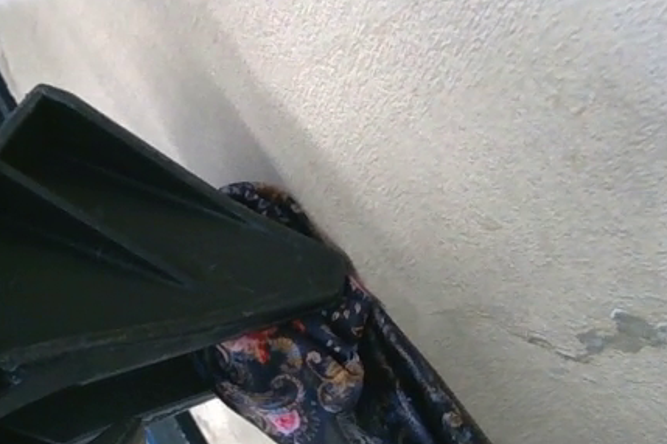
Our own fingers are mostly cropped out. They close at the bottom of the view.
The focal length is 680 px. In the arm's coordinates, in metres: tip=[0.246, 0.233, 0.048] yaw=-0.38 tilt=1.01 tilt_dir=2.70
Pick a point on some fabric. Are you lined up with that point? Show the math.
Fabric: at (331, 364)
Spot straight below the gripper: (374, 356)
Gap right in the image ≈ 0.000 m
Gap up in the image ≈ 0.005 m
Image right, in the arm's axes = (cos(yaw), sin(yaw)) = (cos(-0.38), sin(-0.38)) = (0.929, -0.371)
Image up, in the arm's axes = (-sin(yaw), cos(yaw)) = (0.371, 0.929)
Move = gap right × image right + gap up × image up = 0.000 × (0.929, -0.371) + 0.005 × (0.371, 0.929) = (0.002, 0.005) m
Goal = tip + move = (0.246, 0.233) + (0.002, 0.005) = (0.248, 0.238) m
Length of the move = √(0.002² + 0.005²) = 0.005 m
Lined up (within 0.02 m)? 0.005 < 0.02, so yes
